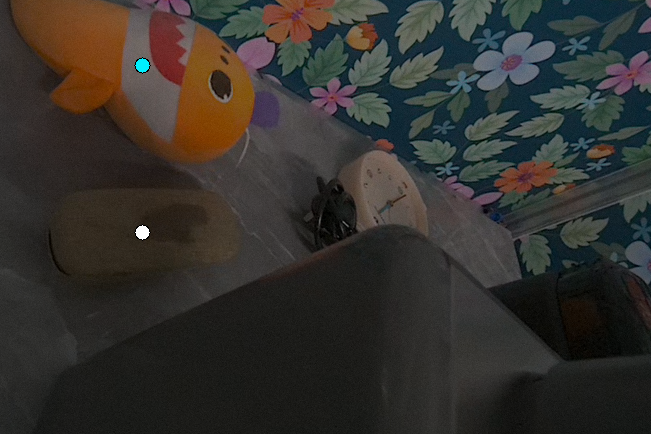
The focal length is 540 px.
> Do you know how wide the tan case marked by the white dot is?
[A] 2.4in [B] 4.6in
A
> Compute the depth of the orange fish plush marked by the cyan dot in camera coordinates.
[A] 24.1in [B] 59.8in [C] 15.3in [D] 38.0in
C
